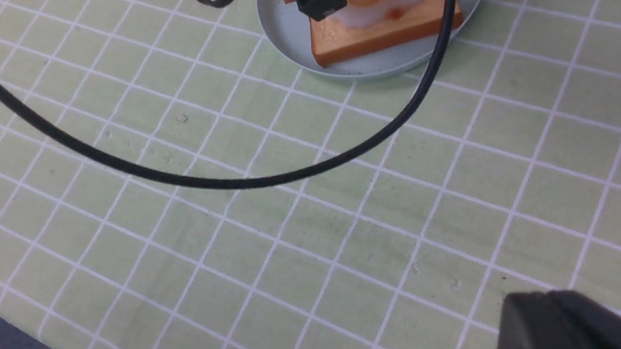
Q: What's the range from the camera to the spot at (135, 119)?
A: 0.55 meters
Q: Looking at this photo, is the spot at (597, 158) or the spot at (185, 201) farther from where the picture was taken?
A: The spot at (185, 201)
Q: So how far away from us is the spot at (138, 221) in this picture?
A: 0.51 meters
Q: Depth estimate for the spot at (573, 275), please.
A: 0.41 meters
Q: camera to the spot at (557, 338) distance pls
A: 0.09 meters
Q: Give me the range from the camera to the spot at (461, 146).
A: 0.46 meters
